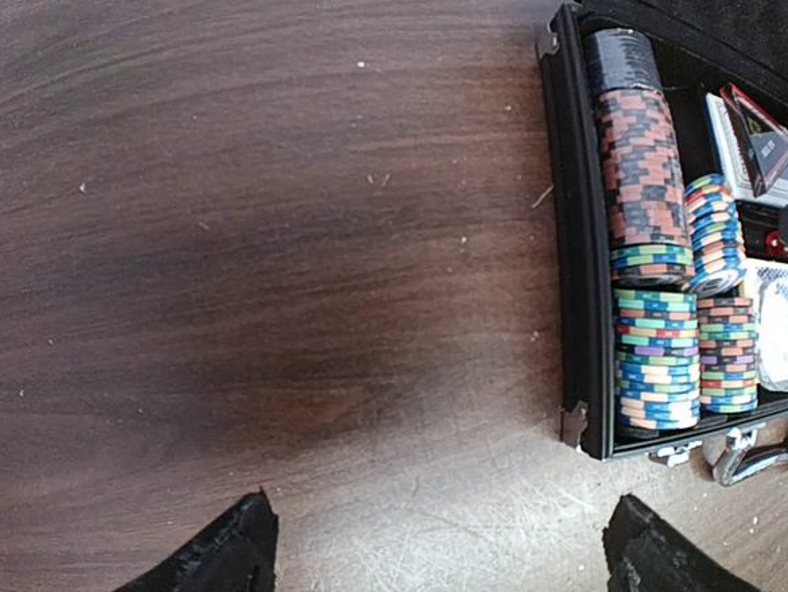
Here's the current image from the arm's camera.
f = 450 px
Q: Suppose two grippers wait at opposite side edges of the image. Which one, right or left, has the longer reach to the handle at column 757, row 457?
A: left
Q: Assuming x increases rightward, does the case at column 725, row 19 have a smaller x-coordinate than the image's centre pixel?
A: no
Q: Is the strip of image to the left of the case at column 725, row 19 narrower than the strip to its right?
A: no
